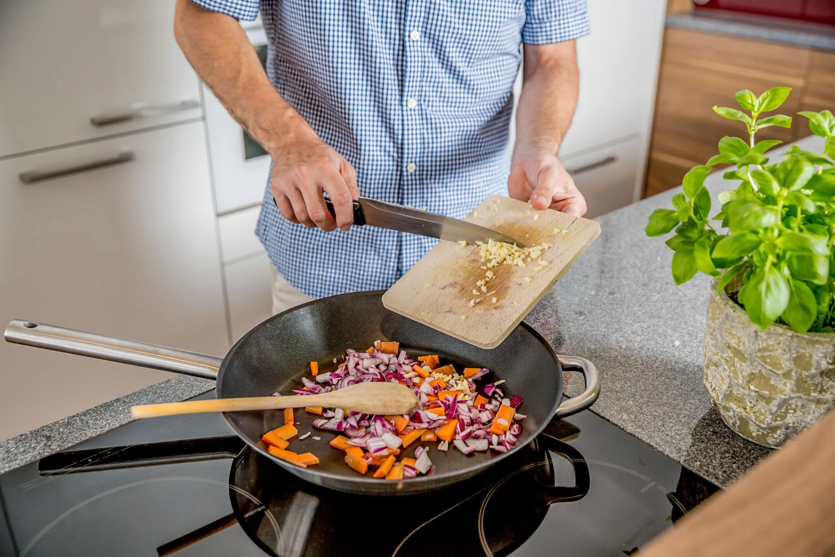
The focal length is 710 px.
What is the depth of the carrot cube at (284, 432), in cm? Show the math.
Edges: (271, 431), (297, 431)
Physical size ≈ 2.6 cm
Size in the image = 297 - 271 = 26 px
Distance from the camera = focal length · physical size / size in the image = 710 · 2.6 / 26 = 71.0 cm
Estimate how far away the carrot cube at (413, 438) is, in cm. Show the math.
Edges: (402, 445), (425, 428)
Physical size ≈ 2.7 cm
Size in the image = √((425 - 402)² + (445 - 428)²) = 29 px
Distance from the camera = focal length · physical size / size in the image = 710 · 2.7 / 29 = 66.1 cm
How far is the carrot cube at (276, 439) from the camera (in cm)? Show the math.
Edges: (264, 434), (286, 448)
Physical size ≈ 2.4 cm
Size in the image = √((286 - 264)² + (448 - 434)²) = 26 px
Distance from the camera = focal length · physical size / size in the image = 710 · 2.4 / 26 = 65.5 cm
